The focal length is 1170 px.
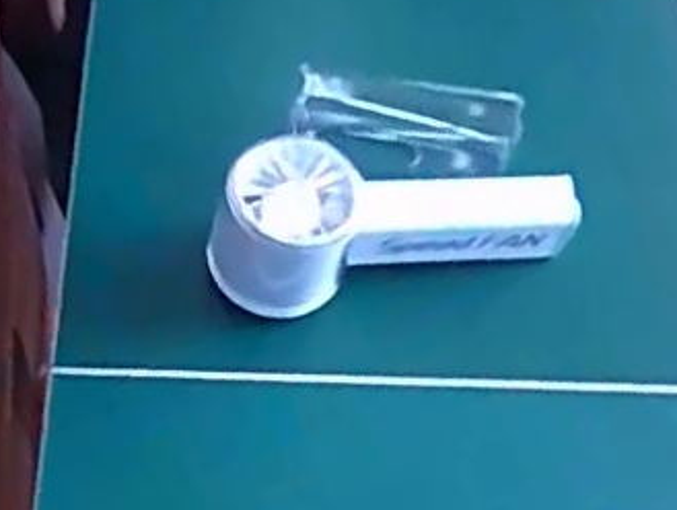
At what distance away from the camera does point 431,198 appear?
1.644ft

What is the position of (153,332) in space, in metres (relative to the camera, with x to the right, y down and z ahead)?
(-0.082, 0.034, 0.513)

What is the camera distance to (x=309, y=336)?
524mm

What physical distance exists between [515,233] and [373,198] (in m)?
0.07

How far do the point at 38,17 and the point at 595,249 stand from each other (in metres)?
0.54

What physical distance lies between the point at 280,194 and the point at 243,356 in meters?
0.08

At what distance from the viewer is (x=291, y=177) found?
1.592ft

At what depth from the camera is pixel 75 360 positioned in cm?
50.0

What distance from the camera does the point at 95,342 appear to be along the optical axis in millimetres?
511

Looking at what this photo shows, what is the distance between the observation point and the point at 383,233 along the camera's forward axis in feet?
1.62

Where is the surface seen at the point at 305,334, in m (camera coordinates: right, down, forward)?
(-0.015, 0.035, 0.522)

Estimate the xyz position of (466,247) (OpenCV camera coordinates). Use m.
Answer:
(0.054, -0.003, 0.515)

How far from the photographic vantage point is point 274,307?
50.7 centimetres

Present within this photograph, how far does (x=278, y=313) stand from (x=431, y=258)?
70 mm

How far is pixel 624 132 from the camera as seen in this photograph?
75.6cm

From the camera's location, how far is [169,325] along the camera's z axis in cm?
51.5

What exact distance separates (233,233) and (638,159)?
33.6 cm
